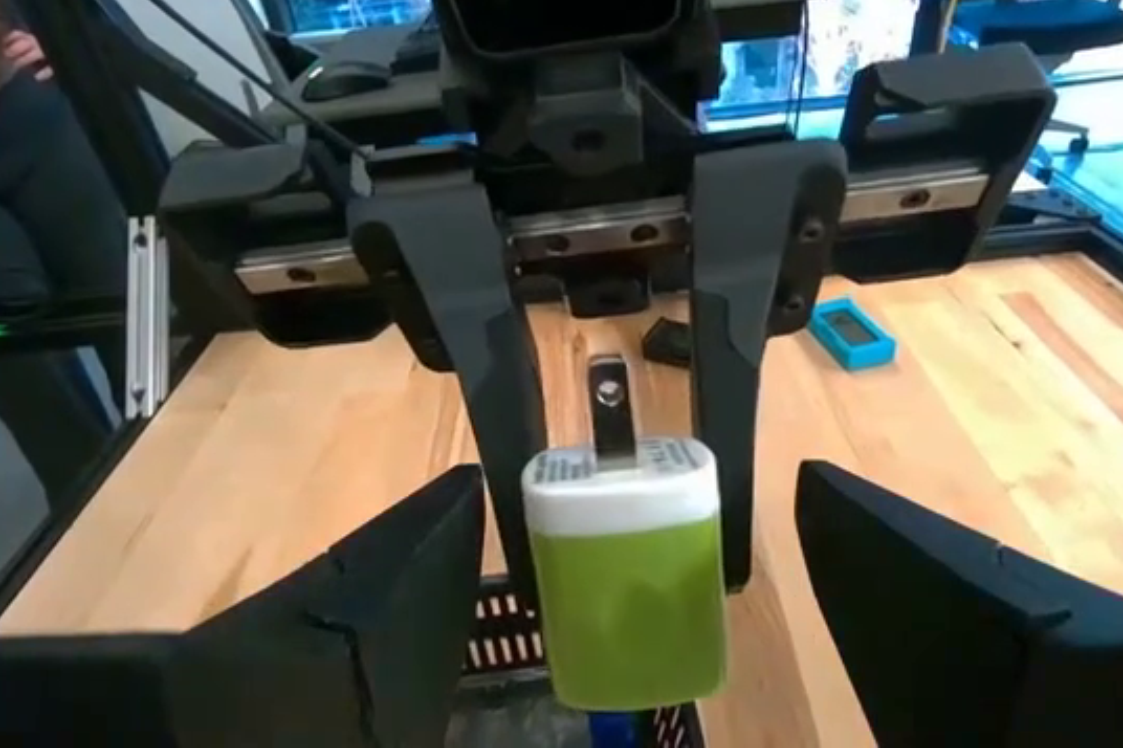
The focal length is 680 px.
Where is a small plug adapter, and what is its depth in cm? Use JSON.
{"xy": [621, 570], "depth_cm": 9.0}
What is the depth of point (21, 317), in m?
0.589
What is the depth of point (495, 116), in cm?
14.1
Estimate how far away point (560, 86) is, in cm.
13.3
